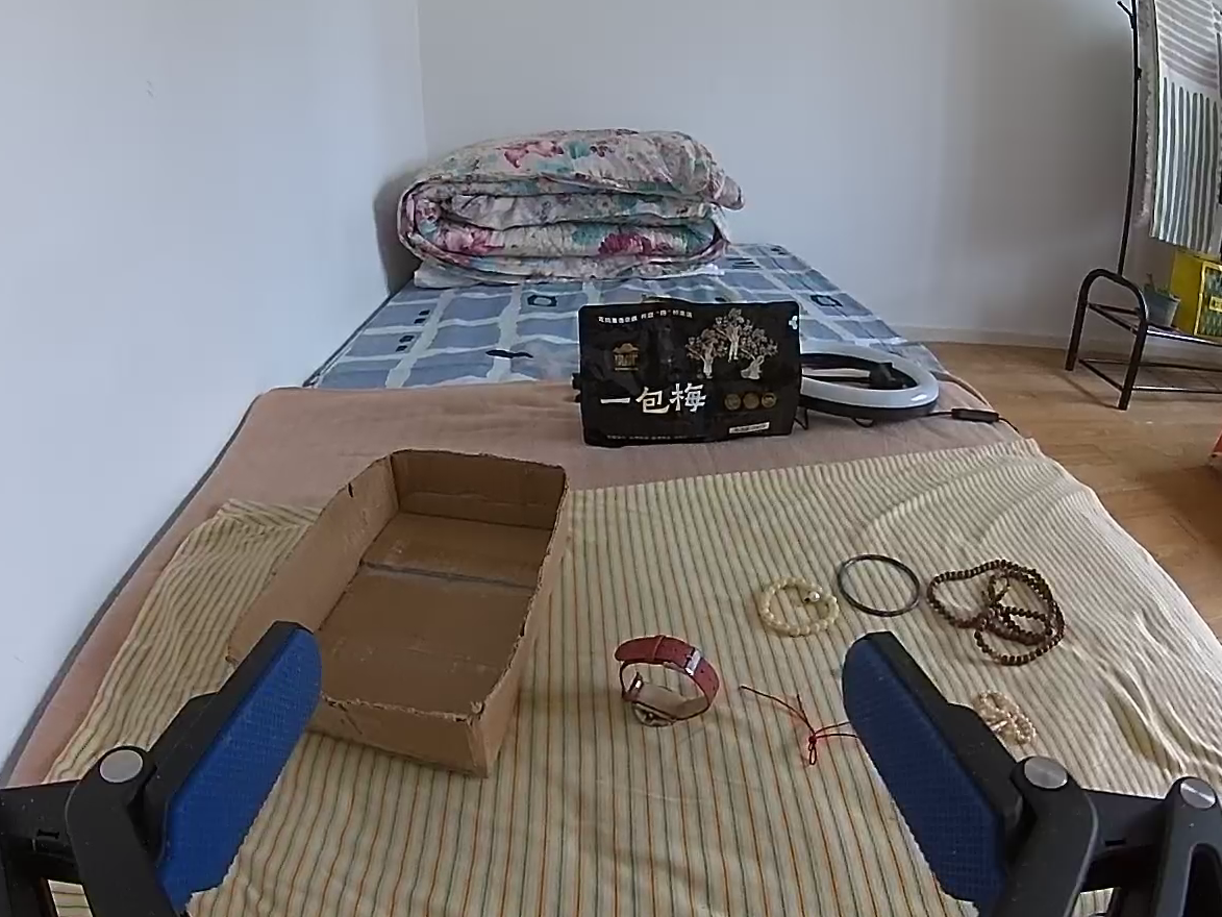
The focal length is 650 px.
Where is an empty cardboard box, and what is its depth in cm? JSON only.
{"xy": [417, 608], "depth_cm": 45.6}
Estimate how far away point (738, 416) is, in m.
0.68
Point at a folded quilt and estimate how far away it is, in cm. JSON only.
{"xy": [568, 206], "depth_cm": 131.4}
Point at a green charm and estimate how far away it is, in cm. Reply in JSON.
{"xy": [807, 724], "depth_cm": 35.4}
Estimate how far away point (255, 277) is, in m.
0.78
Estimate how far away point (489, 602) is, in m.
0.46
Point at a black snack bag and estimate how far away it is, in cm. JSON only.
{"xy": [688, 375], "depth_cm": 66.1}
